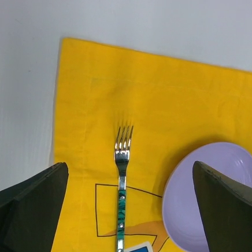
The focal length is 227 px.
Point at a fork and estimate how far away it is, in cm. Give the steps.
Pixel: (122, 190)
Opposite edges: (116, 240), (124, 126)
Span in the image = √((124 − 116)² + (240 − 126)²) = 114 px
Real span ≈ 18.5 cm
Distance from the camera = focal length × real span ÷ span in the image = 227 × 18.5 ÷ 114 = 36.8 cm
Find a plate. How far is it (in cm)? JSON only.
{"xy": [185, 199], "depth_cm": 38.7}
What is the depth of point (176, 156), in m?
0.371
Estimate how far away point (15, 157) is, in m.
0.302
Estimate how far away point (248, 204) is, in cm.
7.8
